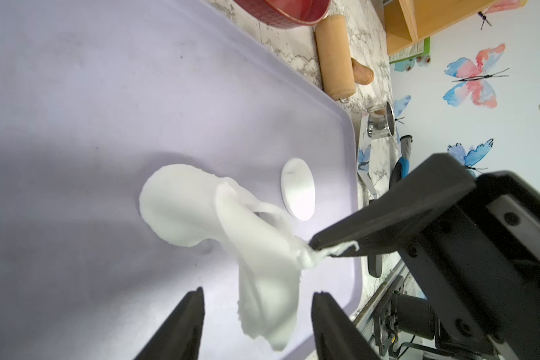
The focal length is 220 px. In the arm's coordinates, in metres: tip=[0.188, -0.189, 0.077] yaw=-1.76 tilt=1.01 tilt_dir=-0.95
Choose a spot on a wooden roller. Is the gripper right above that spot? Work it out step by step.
Wooden roller: at (331, 32)
Where the gripper would land: (249, 299)
Gap right in the image ≈ 0.172 m
Gap up in the image ≈ 0.259 m
Image right, in the arm's axes = (cos(yaw), sin(yaw)) = (cos(-1.76), sin(-1.76)) = (-0.188, -0.982)
Image up, in the arm's axes = (-sin(yaw), cos(yaw)) = (0.982, -0.188)
Move = gap right × image right + gap up × image up = 0.172 × (-0.188, -0.982) + 0.259 × (0.982, -0.188) = (0.222, -0.218) m
Goal = tip + move = (0.188, -0.189) + (0.222, -0.218) = (0.410, -0.407) m
Distance to move = √(0.222² + (-0.218)²) = 0.311 m
Lined up (within 0.02 m)? 0.311 ≥ 0.02, so no
